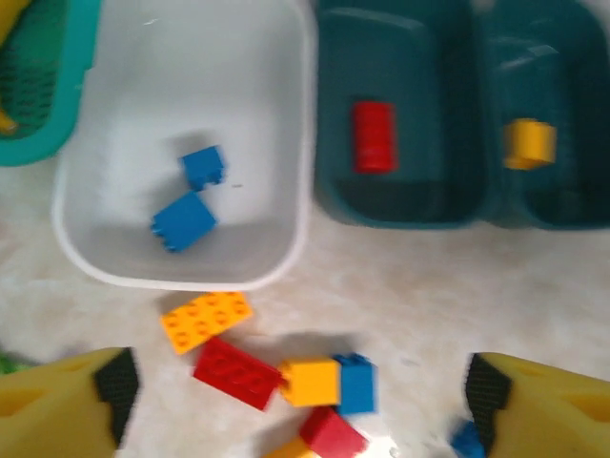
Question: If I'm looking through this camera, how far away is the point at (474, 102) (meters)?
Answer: 0.344 m.

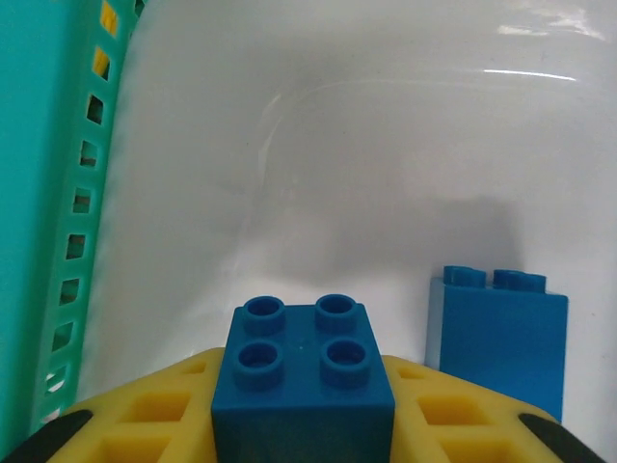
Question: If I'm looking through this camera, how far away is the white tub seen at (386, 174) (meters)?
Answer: 0.140 m.

